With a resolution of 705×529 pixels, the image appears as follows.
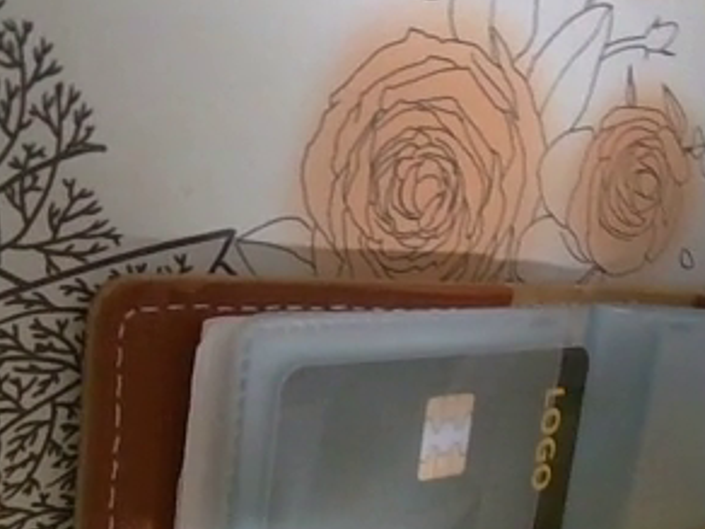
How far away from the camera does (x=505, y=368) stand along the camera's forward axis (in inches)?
4.85

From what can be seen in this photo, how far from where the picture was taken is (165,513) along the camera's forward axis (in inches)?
3.97

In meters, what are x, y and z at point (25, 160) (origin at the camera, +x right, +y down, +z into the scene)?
(-0.032, -0.010, 0.090)

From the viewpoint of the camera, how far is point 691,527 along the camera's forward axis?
0.505ft

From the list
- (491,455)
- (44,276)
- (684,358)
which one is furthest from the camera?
(684,358)

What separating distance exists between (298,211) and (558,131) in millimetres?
45

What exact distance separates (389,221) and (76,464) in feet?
0.16

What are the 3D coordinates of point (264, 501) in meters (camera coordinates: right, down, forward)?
(-0.010, 0.026, 0.102)

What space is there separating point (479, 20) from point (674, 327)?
56mm

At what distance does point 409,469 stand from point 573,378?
31 millimetres

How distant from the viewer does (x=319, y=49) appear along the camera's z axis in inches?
4.27

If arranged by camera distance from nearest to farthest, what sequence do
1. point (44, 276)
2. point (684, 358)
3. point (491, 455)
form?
point (44, 276) → point (491, 455) → point (684, 358)

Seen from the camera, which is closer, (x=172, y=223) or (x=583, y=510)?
(x=172, y=223)

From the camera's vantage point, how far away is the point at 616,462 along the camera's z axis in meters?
0.14

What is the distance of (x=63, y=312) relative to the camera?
95 millimetres

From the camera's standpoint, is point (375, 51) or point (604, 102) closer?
point (375, 51)

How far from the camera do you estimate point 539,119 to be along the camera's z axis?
0.13 m

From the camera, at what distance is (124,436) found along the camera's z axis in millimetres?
97

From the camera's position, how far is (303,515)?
0.347 ft

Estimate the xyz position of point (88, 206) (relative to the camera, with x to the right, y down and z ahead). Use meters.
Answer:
(-0.027, -0.006, 0.095)

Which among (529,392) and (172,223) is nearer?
(172,223)

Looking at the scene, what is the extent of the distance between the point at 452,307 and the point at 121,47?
55mm
